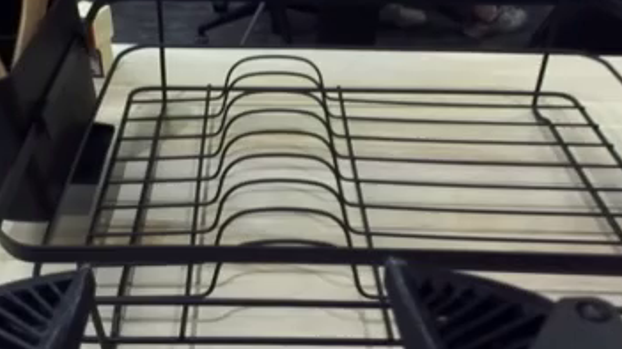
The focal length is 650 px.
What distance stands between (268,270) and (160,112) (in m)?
0.207

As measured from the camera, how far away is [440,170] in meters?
0.500

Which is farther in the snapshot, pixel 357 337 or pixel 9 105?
pixel 357 337

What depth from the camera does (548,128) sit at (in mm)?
561

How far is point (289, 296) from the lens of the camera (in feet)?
1.263

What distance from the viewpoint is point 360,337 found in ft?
1.196

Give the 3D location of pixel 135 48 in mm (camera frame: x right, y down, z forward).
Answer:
(-173, -124, 630)

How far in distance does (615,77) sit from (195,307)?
466 millimetres

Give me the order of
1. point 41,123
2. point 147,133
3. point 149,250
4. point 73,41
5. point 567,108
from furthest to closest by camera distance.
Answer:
point 567,108 → point 147,133 → point 73,41 → point 41,123 → point 149,250

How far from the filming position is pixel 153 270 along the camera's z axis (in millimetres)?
392

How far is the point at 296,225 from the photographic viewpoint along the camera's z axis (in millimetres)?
438

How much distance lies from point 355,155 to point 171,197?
0.148 metres

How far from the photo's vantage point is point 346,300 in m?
0.353

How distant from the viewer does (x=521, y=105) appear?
0.589m

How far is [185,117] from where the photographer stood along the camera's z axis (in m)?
0.537

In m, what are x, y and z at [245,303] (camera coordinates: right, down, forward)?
(-0.037, 0.072, 0.357)

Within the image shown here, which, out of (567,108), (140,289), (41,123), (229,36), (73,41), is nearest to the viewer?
(41,123)

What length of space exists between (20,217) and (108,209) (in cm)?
7.4

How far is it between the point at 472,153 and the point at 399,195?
0.281 ft

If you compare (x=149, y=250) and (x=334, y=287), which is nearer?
(x=149, y=250)

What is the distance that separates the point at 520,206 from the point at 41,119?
0.323m

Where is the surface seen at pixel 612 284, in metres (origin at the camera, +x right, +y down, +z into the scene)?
(0.181, 0.067, 0.414)
